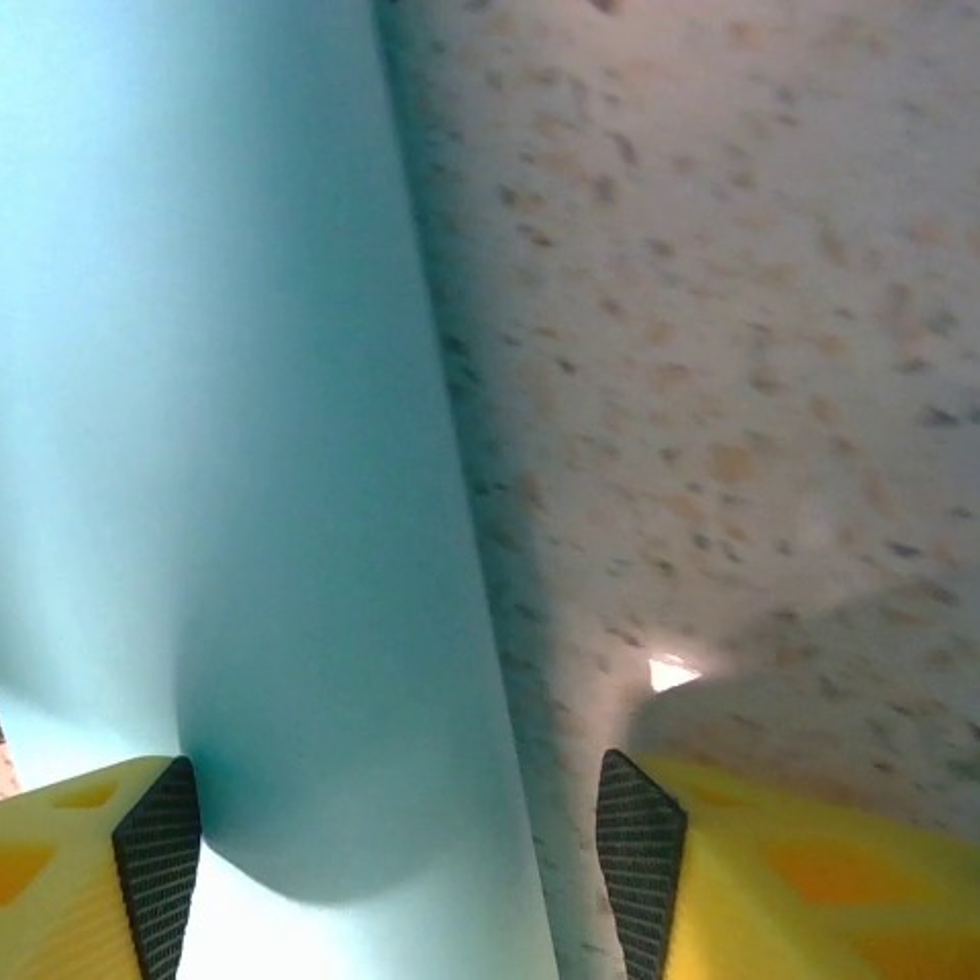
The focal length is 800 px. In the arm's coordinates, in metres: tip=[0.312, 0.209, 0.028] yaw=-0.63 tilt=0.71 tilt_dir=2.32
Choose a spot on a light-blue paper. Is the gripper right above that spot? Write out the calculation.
Light-blue paper: at (109, 239)
Spot straight below the gripper: (398, 795)
Gap right in the picture ≈ -0.020 m
Gap up in the picture ≈ 0.062 m
Picture right, in the arm's axes = (cos(yaw), sin(yaw)) = (cos(-0.63), sin(-0.63)) = (0.808, -0.589)
Picture up, in the arm's axes = (-sin(yaw), cos(yaw)) = (0.589, 0.808)
Move = gap right × picture right + gap up × picture up = -0.020 × (0.808, -0.589) + 0.062 × (0.589, 0.808) = (0.020, 0.062) m
New position = tip + move = (0.312, 0.209) + (0.020, 0.062) = (0.332, 0.271) m
Length of the move = √(0.020² + 0.062²) = 0.065 m
Lined up (within 0.02 m)? 0.065 ≥ 0.02, so no
